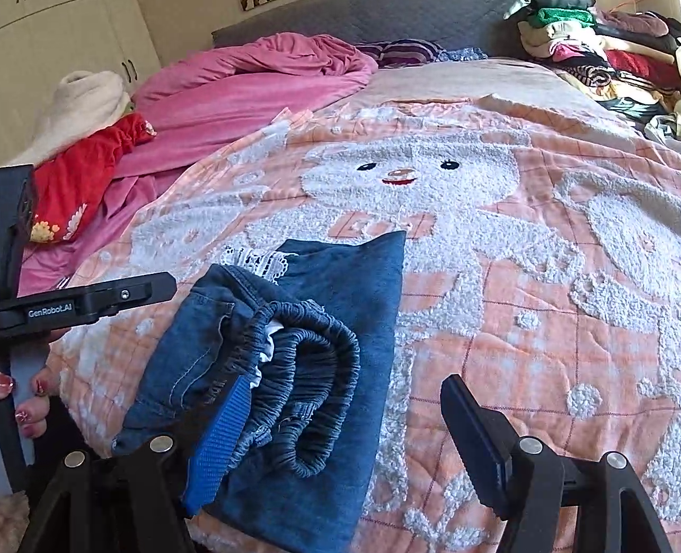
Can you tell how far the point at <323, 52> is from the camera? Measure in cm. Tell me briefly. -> Along the camera's viewing axis, the point at <323, 52> is 96.1 cm out.
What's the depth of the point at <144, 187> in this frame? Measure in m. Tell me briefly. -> Relative to the camera, the point at <144, 187> sits at a depth of 0.612 m.
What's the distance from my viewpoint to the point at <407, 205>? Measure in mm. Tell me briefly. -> From where the picture was taken, the point at <407, 205> is about 343 mm away.
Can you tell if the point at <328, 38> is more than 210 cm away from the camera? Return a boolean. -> false
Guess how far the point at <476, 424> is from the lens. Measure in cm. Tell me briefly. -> The distance from the camera to the point at <476, 424> is 8.1 cm.
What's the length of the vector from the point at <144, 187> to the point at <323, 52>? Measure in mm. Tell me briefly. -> Between the point at <144, 187> and the point at <323, 52>, the distance is 783 mm.
